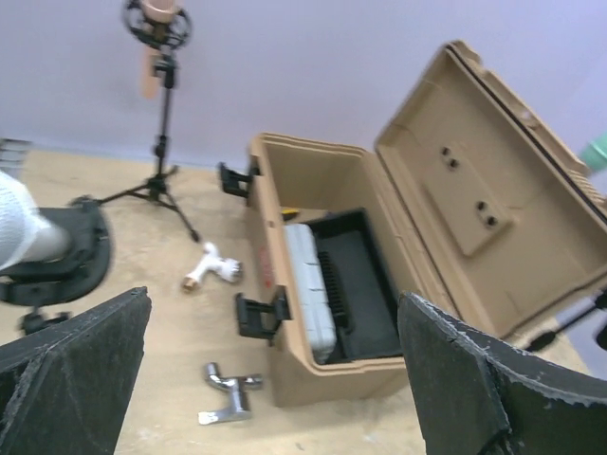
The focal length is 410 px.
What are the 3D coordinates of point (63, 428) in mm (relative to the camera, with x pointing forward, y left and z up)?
(89, 54, -45)

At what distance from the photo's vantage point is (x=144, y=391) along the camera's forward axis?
0.542 metres

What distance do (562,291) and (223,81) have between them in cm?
63.9

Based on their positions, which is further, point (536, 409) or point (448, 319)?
point (448, 319)

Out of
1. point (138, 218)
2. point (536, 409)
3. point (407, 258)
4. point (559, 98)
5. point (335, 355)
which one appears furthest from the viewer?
point (559, 98)

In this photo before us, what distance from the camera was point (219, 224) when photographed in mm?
785

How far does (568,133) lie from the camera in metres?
0.968

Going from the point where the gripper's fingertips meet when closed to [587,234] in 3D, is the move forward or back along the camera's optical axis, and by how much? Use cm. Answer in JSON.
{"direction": "forward", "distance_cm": 31.5}

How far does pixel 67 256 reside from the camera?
1.052 ft

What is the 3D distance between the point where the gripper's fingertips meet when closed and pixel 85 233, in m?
0.259

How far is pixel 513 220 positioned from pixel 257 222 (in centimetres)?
39.0

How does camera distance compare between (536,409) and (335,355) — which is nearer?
(536,409)

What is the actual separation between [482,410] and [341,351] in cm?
53.7

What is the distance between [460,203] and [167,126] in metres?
0.469

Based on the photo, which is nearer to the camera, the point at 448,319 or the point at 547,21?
the point at 448,319

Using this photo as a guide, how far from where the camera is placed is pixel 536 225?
0.522 meters

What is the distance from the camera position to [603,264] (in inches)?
17.22

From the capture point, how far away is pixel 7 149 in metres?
0.751

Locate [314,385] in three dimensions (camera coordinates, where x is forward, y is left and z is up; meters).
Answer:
(0.495, -0.013, -0.193)

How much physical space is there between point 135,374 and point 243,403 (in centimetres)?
46.7

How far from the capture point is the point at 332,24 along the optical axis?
0.718 m

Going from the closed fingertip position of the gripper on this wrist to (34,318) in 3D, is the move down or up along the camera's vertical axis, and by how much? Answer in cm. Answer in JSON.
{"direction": "down", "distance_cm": 4.5}

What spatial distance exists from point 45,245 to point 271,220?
0.330 metres

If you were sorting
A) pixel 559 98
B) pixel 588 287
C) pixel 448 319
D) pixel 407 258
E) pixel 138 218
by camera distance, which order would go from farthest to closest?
pixel 559 98, pixel 138 218, pixel 407 258, pixel 588 287, pixel 448 319

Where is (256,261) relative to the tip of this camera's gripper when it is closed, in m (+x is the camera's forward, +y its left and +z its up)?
(0.591, 0.075, -0.035)

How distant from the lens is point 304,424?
0.585 m

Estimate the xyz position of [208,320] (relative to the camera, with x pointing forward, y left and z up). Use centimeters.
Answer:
(64.3, 15.2, -14.8)
